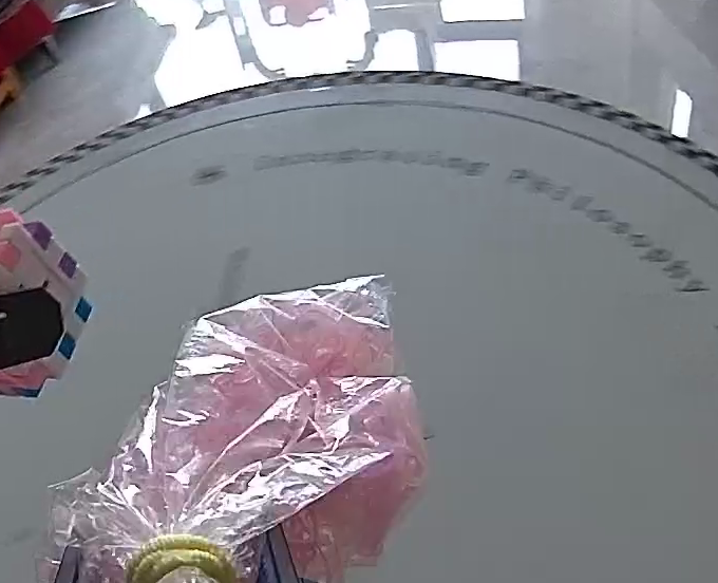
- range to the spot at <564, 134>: 0.46 m
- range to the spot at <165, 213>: 0.46 m
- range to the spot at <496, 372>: 0.33 m
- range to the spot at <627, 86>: 1.38 m
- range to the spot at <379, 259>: 0.40 m
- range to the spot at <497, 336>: 0.34 m
